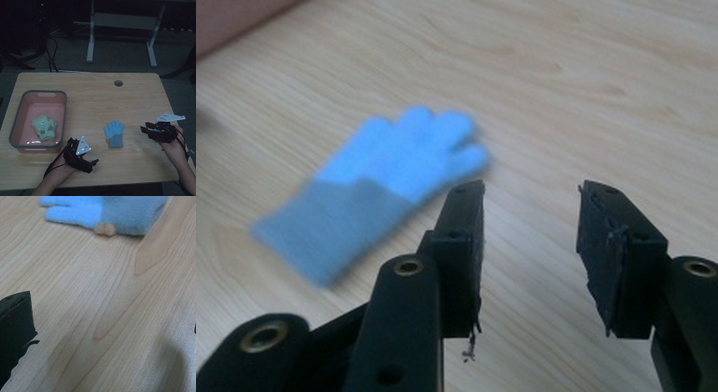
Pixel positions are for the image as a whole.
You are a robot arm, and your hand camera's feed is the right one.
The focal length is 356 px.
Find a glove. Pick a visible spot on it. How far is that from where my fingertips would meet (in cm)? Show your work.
Where the fingertips would meet: pixel (525, 216), depth ≈ 11.2 cm
Glove: pixel (372, 192), depth ≈ 19.2 cm
Ahead = object depth − fingertip depth = 19.2 − 11.2 = 8.0 cm
Right of the fingertips ≈ -7.6 cm
Down from the fingertips ≈ -0.9 cm
Straight-line distance = √(ahead² + right² + down²) = √(8.0² + (-7.6)² + (-0.9)²) = 11.1 cm
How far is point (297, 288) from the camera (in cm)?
18.1
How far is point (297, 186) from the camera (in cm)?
21.5
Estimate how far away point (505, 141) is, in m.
0.226
